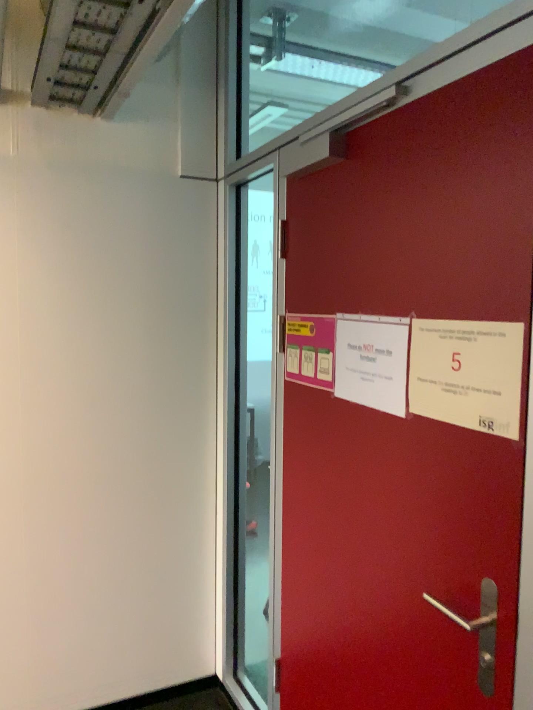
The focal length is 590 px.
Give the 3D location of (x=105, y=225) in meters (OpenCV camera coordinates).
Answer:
(-0.60, -0.46, 2.20)

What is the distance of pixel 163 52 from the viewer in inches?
89.2

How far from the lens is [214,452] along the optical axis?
7.96 feet

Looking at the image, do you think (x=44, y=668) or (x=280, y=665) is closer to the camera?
(x=280, y=665)

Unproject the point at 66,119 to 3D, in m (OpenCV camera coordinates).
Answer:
(-0.72, -0.83, 2.13)

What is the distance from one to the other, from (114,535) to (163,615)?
0.42m

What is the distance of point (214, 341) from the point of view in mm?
2398

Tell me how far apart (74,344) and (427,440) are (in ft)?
4.62

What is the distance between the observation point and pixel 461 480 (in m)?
1.18

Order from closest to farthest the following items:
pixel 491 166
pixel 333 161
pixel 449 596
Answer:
pixel 491 166
pixel 449 596
pixel 333 161

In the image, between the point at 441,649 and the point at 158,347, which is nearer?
the point at 441,649

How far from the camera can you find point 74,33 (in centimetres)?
160

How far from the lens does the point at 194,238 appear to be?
2361mm

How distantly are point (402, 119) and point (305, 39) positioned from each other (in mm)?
2016

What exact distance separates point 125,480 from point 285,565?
0.75 metres

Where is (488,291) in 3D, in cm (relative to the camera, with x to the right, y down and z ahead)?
(42, -11, 111)

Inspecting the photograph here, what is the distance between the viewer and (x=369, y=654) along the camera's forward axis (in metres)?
1.49

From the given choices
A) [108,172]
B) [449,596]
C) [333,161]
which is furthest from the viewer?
[108,172]

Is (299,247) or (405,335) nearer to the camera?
(405,335)

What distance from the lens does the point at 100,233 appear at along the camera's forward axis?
2.20 meters

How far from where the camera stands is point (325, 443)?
1.67 meters

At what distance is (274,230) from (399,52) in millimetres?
1990

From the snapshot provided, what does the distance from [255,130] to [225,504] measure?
61.7 inches
